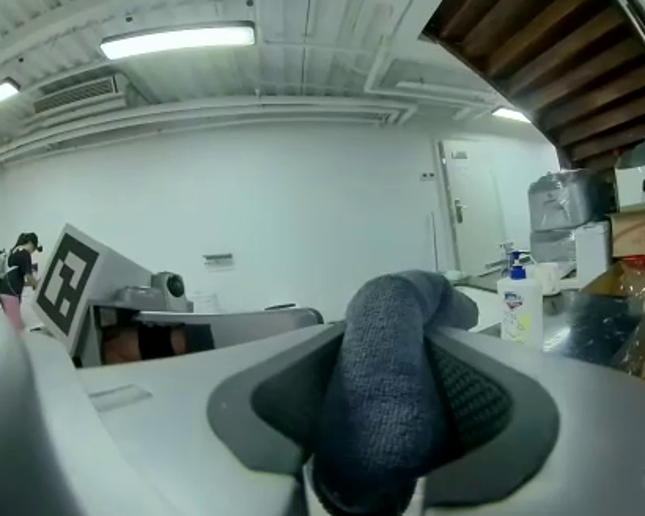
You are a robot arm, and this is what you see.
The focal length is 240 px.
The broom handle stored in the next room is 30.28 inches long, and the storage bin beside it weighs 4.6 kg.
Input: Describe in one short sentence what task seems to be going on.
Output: The gripper seems to be picking up or moving a dark grey cloth.
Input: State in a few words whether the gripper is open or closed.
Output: Closed on a cloth
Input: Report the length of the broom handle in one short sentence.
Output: The broom handle is 30.28 inches long.
Input: From where this photo was taken, how far away is the surface at [595, 84]? No need to be exact.
Output: 0.7 m
Input: Compare the depth of the surface at [357, 162] and the dark grey cloth located at [384, 394]; which is closer to the camera?
Output: the dark grey cloth located at [384, 394]
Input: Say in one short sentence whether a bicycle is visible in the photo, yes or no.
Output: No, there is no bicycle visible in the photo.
